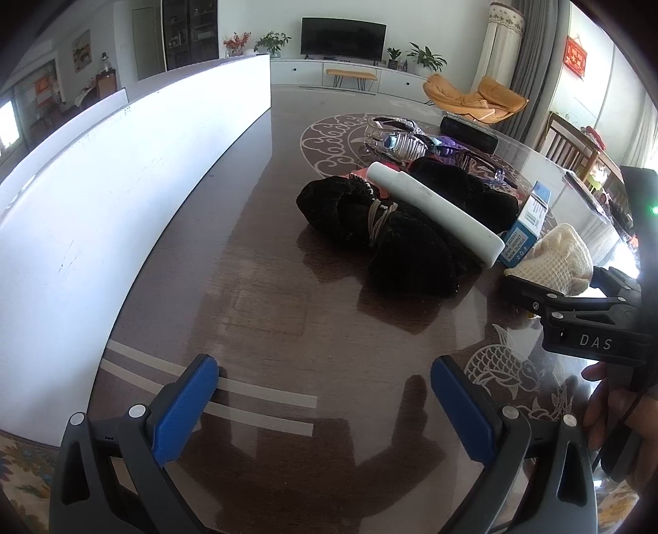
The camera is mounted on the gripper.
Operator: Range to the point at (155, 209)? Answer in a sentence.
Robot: The picture puts the point at (155, 209) at a depth of 14.5 centimeters.
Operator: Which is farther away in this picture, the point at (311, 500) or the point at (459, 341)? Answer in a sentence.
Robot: Given the point at (311, 500) and the point at (459, 341), the farther one from the lens is the point at (459, 341).
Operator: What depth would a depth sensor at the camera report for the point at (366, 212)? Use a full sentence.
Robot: The distance from the camera to the point at (366, 212) comes out to 13.9 centimeters.
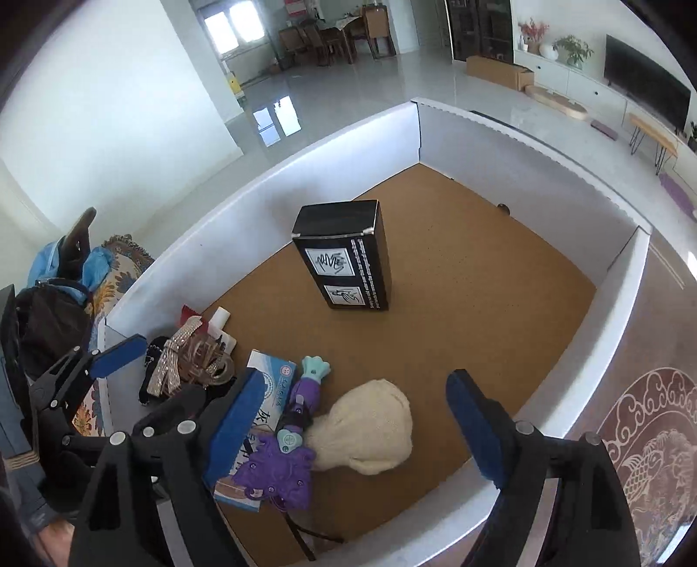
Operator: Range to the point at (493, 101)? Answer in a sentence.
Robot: The picture puts the point at (493, 101) at a depth of 146.7 centimeters.
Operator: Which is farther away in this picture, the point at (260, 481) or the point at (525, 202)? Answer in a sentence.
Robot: Given the point at (260, 481) and the point at (525, 202), the farther one from the lens is the point at (525, 202).
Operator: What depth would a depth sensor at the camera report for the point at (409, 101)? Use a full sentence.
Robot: The distance from the camera to the point at (409, 101) comes out to 26.7 centimeters.
